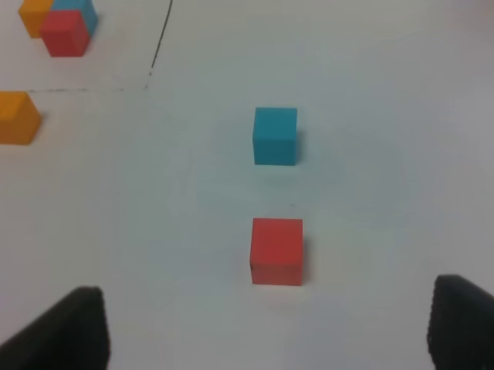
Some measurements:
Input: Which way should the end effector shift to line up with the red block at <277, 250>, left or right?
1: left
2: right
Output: 2
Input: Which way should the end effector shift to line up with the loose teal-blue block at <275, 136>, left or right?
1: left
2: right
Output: 2
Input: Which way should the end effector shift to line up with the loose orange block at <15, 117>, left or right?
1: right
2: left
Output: 2
